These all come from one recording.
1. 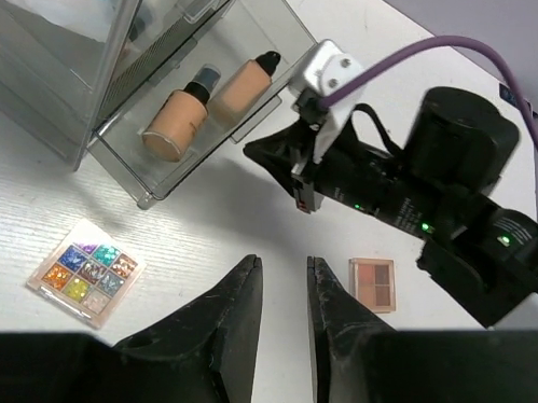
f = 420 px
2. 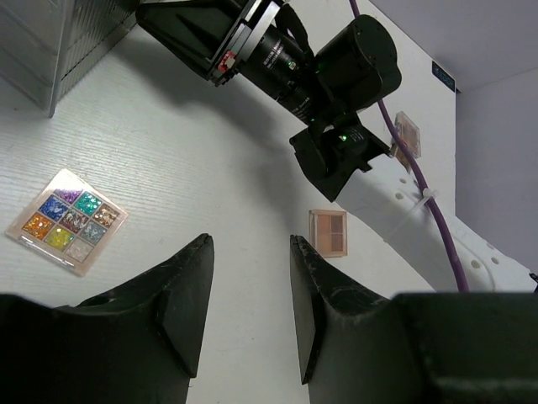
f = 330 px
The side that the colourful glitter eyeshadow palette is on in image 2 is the left.
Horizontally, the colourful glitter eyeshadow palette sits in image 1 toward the left.
